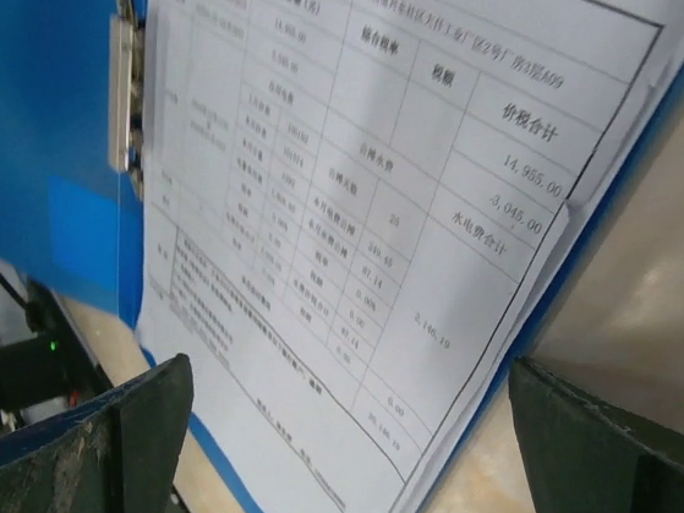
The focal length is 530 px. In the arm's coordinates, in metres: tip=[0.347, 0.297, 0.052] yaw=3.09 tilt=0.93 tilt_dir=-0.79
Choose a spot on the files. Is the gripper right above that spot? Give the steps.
Files: pixel (371, 208)
Spot straight below the gripper: (422, 340)
Error right in the picture ≈ -0.022 m
Error up in the picture ≈ 0.041 m
Picture right, in the arm's axes = (cos(yaw), sin(yaw)) = (cos(3.09), sin(3.09)) = (-0.999, 0.052)
Picture up, in the arm's axes = (-sin(yaw), cos(yaw)) = (-0.052, -0.999)
Move = error right × picture right + error up × picture up = -0.022 × (-0.999, 0.052) + 0.041 × (-0.052, -0.999) = (0.020, -0.042) m
New position = tip + move = (0.347, 0.297) + (0.020, -0.042) = (0.367, 0.255) m
Length of the move = √(0.020² + (-0.042)²) = 0.047 m
Lined up (within 0.02 m)? 0.047 ≥ 0.02, so no
